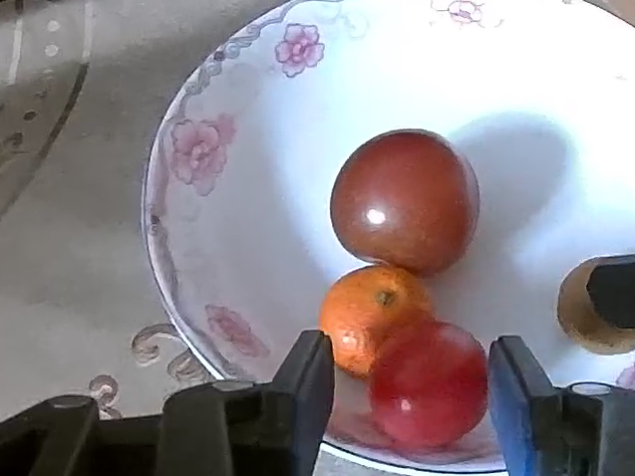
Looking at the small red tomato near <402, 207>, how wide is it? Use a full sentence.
Measured across, the small red tomato near <402, 207> comes to 4.1 cm.
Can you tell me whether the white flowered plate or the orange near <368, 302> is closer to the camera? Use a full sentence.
Of the white flowered plate and the orange near <368, 302>, nearest the camera position is the orange.
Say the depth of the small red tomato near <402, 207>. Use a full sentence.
The small red tomato near <402, 207> has a depth from the camera of 20.1 cm.
